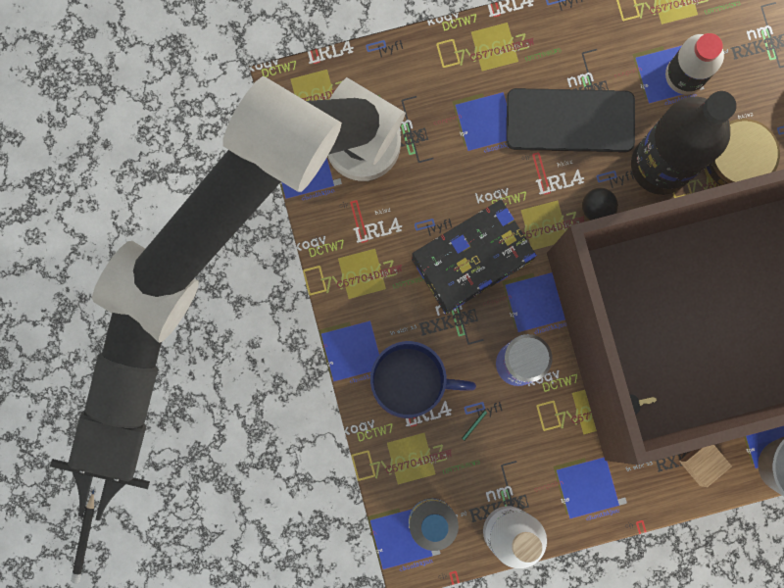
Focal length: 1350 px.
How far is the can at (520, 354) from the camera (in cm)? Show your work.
Physical size ≈ 5.0 cm
Opposite edges: (513, 340), (534, 380)
Size in the image = √((534 − 513)² + (380 − 340)²) = 45 px
Distance from the camera = focal length × physical size / size in the image = 1350 × 5.0 / 45 = 150.0 cm
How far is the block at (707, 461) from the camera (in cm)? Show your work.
Physical size ≈ 4.4 cm
Opposite edges: (691, 475), (719, 451)
Size in the image = √((719 − 691)² + (475 − 451)²) = 37 px
Distance from the camera = focal length × physical size / size in the image = 1350 × 4.4 / 37 = 160.5 cm
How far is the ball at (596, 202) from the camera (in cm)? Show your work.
Physical size ≈ 4.0 cm
Opposite edges: (582, 206), (616, 198)
Size in the image = √((616 − 582)² + (206 − 198)²) = 35 px
Distance from the camera = focal length × physical size / size in the image = 1350 × 4.0 / 35 = 154.3 cm
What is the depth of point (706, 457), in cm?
158.8
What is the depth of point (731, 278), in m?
1.65
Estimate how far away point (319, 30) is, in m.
2.34
